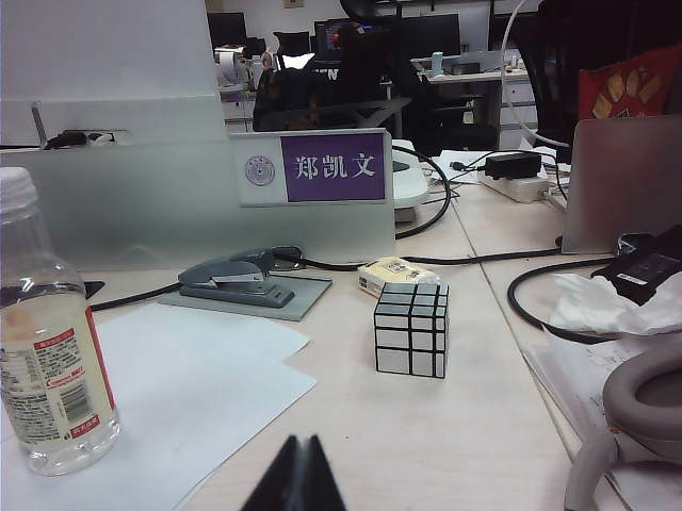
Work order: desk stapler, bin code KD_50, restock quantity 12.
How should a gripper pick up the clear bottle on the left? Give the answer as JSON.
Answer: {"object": "clear bottle", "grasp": "around the sides of the body", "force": "gentle, so it is not crushed", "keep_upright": true}
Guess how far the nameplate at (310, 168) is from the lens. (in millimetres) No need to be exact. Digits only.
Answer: 575
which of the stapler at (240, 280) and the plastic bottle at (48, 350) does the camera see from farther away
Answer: stapler
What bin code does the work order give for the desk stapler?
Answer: The bin code for the desk stapler is KD_50.
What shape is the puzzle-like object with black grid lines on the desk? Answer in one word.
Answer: Cube
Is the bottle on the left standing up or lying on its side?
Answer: Standing upright
